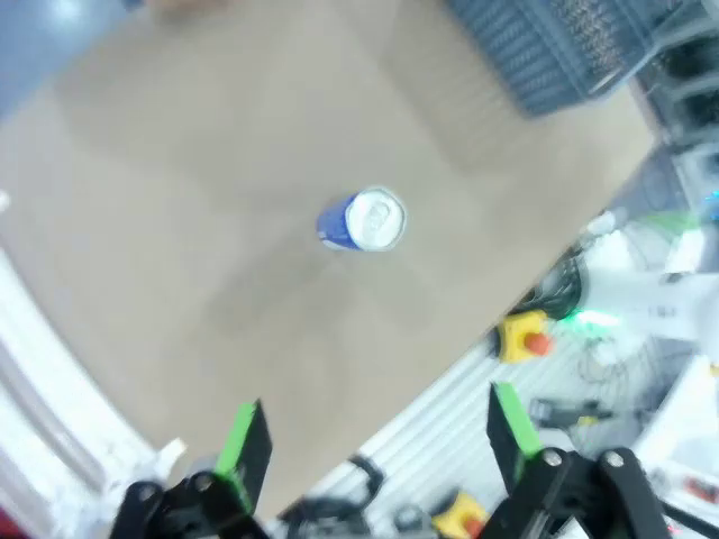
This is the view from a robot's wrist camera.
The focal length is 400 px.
Operator: depth of point (221, 366)
A rough figure will do.
Robot: 421 mm
Operator: How far away does point (189, 125) sit from the point where this was shot? A rough figure will do.
Robot: 387 mm
Operator: Where along the depth axis is point (381, 512), counting from the camera? A rough figure will do.
Robot: 641 mm
